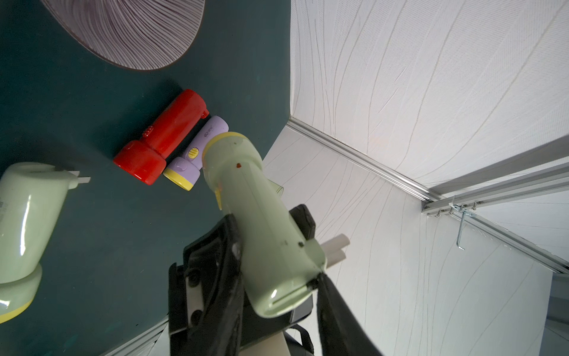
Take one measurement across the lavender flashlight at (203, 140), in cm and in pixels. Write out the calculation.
True span ~ 11.8 cm
Edge pixels: (175, 183), (219, 117)
Span in the image = sqrt((219 - 175)**2 + (183 - 117)**2) = 79 px
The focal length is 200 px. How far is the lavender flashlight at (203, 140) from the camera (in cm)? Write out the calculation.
Distance from the camera = focal length * true span / span in the image = 200 * 11.8 / 79 = 29.9 cm
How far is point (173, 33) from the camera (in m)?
0.173
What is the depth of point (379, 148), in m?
0.635
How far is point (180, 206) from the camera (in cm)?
38.4
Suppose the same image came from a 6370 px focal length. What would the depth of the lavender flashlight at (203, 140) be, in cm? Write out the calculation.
Distance from the camera = focal length * true span / span in the image = 6370 * 11.8 / 79 = 951.5 cm
